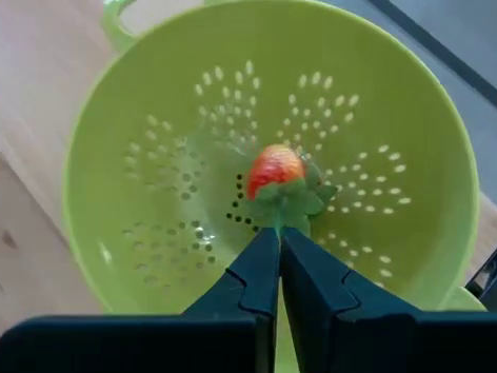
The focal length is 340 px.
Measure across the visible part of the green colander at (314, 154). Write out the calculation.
Actual span ≈ 14.9 cm
Edge pixels: (69, 158), (473, 153)
Span in pixels = √((473 - 69)² + (158 - 153)²) = 404 px
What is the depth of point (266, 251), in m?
0.086
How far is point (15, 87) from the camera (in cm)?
20.7
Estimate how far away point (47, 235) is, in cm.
32.5
